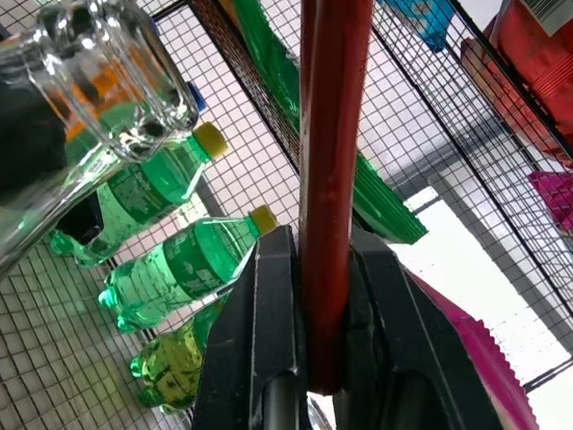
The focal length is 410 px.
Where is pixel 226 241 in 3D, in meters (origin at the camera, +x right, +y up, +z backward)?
(-0.049, -0.021, -0.332)

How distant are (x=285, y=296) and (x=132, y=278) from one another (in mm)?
298

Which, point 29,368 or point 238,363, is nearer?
point 238,363

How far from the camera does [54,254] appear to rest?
32.1 cm

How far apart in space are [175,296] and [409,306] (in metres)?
0.287

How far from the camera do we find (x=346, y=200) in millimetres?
64

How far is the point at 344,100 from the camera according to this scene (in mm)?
60

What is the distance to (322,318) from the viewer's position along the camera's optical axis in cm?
6.9

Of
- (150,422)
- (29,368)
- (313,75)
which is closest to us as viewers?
(313,75)

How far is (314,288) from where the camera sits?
68mm

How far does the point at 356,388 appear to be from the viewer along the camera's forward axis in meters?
0.064

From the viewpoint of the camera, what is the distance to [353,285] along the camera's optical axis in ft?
0.246

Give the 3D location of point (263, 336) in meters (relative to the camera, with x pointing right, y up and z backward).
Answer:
(-0.004, -0.019, -0.064)

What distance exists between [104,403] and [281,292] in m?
0.269

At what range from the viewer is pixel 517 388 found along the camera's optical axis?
15.8 centimetres

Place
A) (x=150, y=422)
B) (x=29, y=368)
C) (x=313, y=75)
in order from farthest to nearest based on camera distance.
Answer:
(x=150, y=422)
(x=29, y=368)
(x=313, y=75)

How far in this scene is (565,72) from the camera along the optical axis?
0.211 metres

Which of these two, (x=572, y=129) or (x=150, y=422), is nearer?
(x=572, y=129)

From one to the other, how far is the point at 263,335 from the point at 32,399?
0.229m

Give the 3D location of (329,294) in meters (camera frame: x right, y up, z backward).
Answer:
(0.007, -0.013, -0.068)

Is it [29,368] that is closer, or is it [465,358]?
[465,358]

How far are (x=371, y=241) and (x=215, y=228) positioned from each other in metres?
0.262
